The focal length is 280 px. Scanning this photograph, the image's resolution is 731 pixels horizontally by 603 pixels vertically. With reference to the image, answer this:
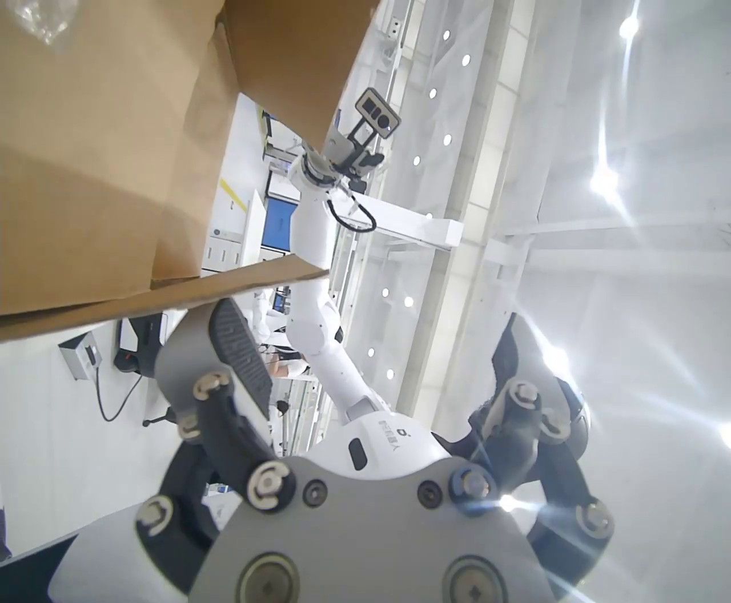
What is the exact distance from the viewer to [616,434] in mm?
3376

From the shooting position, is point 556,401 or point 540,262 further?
point 540,262

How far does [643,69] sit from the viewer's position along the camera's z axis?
302.0 cm

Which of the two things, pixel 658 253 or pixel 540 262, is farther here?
pixel 540 262

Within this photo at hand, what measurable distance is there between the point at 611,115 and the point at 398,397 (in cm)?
632.1

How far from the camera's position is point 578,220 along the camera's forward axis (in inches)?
152.12

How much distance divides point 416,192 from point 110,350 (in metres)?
6.093

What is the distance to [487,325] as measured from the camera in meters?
5.125

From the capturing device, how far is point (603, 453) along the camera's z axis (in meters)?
3.473

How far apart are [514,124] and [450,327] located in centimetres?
405.9

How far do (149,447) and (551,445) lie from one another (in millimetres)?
3174

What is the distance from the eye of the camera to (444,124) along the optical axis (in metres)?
5.572

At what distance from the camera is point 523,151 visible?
476.1cm

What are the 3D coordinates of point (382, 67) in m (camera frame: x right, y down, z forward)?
(0.195, -4.868, 5.470)

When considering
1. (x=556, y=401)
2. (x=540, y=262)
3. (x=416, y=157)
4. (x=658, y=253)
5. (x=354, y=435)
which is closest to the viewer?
(x=556, y=401)

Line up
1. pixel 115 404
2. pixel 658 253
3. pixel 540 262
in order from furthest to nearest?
pixel 540 262 → pixel 658 253 → pixel 115 404

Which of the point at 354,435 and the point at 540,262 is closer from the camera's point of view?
the point at 354,435

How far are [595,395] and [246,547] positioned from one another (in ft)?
16.211

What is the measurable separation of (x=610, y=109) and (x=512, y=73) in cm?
204.3

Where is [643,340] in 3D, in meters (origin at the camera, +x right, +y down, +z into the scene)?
(3.378, 0.495, 3.216)

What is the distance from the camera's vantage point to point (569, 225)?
12.990 ft

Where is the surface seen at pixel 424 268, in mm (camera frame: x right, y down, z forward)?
(1149, -724, 6062)

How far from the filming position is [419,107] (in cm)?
606.5
